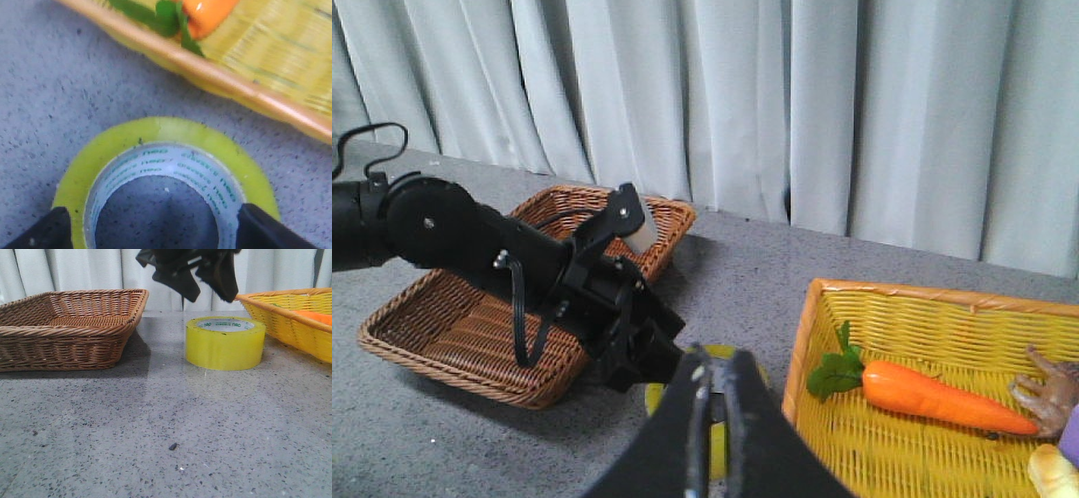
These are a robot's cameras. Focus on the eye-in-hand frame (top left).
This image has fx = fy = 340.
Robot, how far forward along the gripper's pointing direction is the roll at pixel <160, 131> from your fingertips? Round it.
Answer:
3in
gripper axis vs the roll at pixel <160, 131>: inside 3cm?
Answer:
yes
